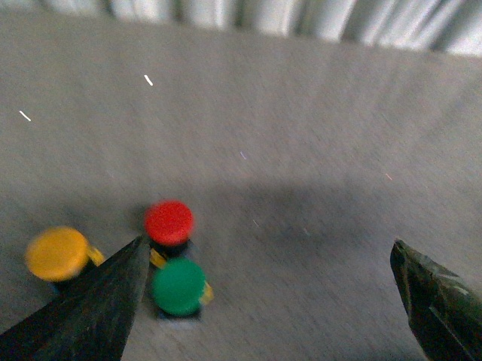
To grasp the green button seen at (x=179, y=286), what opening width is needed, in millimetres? 40 millimetres.
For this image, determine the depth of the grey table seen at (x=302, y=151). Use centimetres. 44.7 centimetres.
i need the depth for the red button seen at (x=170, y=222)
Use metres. 0.244 metres.
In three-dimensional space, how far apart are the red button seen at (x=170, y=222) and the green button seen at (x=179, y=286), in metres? 0.052 metres.
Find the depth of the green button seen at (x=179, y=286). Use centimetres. 21.9 centimetres.
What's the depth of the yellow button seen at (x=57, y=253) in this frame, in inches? 8.1 inches.
